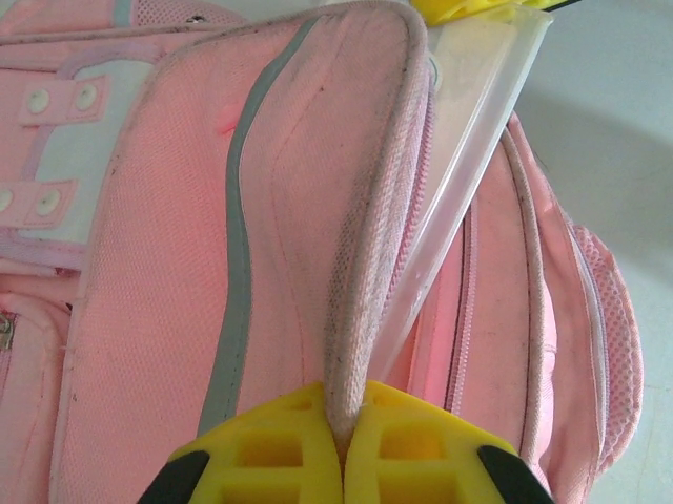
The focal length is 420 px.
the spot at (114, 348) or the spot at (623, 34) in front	the spot at (114, 348)
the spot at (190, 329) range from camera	15.4 cm
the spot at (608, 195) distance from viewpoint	31.0 cm
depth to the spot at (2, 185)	19.6 cm
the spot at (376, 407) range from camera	7.8 cm
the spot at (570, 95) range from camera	33.9 cm
